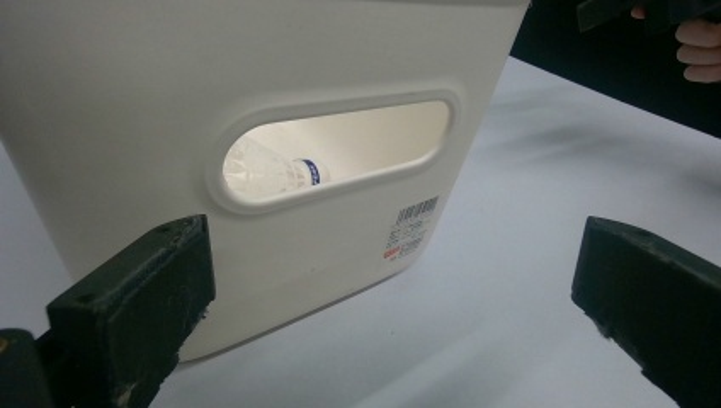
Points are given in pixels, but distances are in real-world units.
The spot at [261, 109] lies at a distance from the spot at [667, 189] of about 42.3 cm.
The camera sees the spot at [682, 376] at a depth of 6.4 cm.
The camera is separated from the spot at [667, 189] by 36.1 cm.
